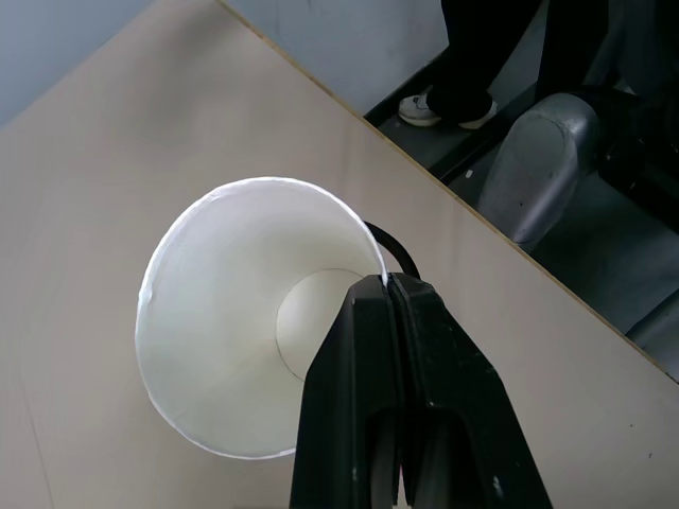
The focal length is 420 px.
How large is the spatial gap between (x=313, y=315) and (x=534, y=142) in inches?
13.55

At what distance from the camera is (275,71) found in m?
0.410

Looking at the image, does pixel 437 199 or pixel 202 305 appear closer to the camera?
pixel 202 305

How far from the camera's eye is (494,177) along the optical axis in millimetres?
468

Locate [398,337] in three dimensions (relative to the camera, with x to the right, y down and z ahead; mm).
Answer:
(10, 14, 71)

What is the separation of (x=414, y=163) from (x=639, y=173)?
22.4 centimetres

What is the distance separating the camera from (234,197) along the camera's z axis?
11.0 cm

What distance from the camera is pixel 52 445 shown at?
33.9 centimetres

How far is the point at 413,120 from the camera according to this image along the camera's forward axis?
122.0cm

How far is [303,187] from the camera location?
0.104 m

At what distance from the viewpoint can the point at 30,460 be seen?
13.40 inches

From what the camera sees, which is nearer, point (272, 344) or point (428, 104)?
point (272, 344)

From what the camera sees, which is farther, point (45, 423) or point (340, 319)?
point (45, 423)

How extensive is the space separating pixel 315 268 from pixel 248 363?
4.3 cm

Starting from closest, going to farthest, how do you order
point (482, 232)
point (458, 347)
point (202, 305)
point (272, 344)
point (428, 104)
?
1. point (458, 347)
2. point (202, 305)
3. point (272, 344)
4. point (482, 232)
5. point (428, 104)

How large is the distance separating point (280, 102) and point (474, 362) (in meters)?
0.374

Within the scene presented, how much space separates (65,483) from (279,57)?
417mm

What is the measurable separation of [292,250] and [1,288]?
0.438m

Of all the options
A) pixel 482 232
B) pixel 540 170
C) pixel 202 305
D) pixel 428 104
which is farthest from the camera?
pixel 428 104

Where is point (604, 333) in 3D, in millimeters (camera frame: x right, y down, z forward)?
(160, 46, 251)

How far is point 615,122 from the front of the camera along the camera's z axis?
37.7cm

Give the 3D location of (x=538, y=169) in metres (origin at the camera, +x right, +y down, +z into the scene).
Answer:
(0.199, -0.089, 0.419)

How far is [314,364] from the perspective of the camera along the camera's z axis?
67mm
